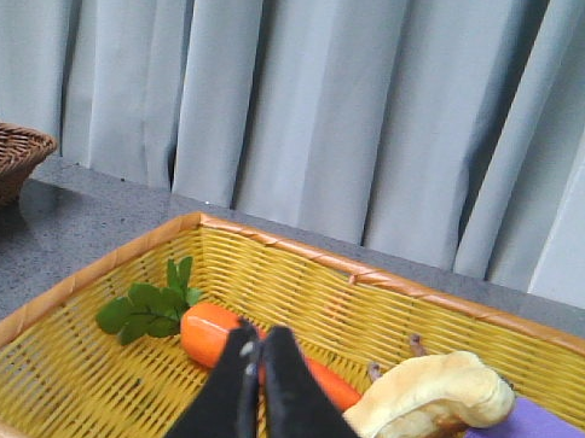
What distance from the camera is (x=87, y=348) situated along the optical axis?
373 millimetres

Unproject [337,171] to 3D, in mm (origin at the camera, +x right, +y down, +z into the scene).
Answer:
(51, -53, 663)

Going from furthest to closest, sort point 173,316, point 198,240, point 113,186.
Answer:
point 113,186 > point 198,240 > point 173,316

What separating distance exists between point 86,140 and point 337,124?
32.3cm

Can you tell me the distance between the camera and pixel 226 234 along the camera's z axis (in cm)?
50.1

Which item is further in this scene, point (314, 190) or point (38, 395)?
point (314, 190)

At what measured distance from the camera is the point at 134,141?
2.272ft

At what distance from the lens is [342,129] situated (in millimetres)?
644

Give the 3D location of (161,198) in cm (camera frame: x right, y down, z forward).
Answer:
(-15.6, -2.4, 69.6)

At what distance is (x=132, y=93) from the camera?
66.5cm

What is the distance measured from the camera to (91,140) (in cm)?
71.5

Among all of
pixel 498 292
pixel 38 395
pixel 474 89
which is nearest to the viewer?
pixel 38 395

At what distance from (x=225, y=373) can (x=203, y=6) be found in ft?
1.94

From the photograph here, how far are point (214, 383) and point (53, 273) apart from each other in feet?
1.49

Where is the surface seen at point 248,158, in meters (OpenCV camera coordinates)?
(-0.053, -0.072, 0.704)

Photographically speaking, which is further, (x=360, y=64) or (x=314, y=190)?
(x=314, y=190)

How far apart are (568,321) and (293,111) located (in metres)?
0.36

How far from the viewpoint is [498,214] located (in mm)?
640

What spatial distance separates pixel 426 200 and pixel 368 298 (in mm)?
234

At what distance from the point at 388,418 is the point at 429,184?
359 millimetres

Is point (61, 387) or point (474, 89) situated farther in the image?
point (474, 89)

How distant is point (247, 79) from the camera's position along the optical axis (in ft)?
2.16

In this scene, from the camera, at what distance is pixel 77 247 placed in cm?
54.8
